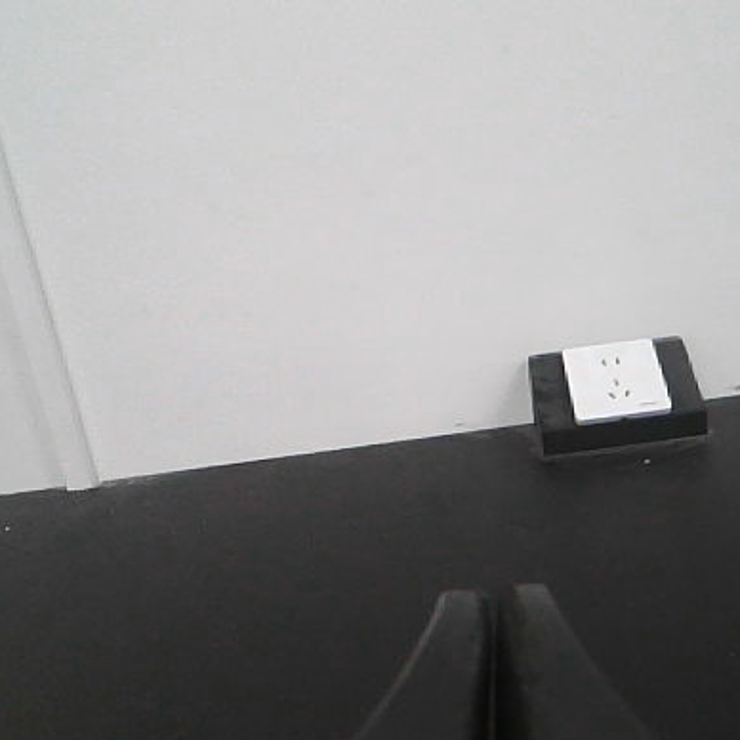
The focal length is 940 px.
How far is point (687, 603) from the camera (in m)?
0.570
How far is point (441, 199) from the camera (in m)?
0.827
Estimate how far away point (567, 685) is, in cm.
9.2
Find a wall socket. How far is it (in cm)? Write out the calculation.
Position in the image: (616, 382)
Edges: (568, 388), (663, 374)
Size in the image = √((663 - 568)² + (388 - 374)²) = 96 px
True size ≈ 8.5 cm
Distance from the camera = focal length · true size / size in the image = 940 · 8.5 / 96 = 83.2 cm
